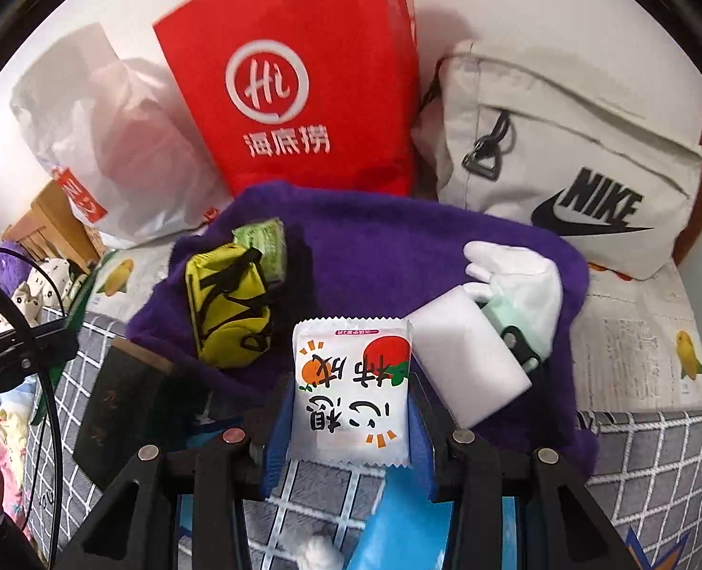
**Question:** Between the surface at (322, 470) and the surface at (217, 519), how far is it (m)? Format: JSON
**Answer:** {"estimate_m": 0.146}

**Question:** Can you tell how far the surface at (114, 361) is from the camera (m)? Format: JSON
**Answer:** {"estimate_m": 0.168}

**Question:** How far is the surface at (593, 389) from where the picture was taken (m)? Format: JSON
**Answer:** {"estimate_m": 0.166}

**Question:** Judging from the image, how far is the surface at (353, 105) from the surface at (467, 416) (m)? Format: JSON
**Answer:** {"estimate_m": 0.241}

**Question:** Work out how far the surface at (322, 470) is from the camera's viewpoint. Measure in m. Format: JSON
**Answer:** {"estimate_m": 0.168}

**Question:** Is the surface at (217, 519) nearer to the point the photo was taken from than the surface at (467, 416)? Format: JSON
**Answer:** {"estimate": true}

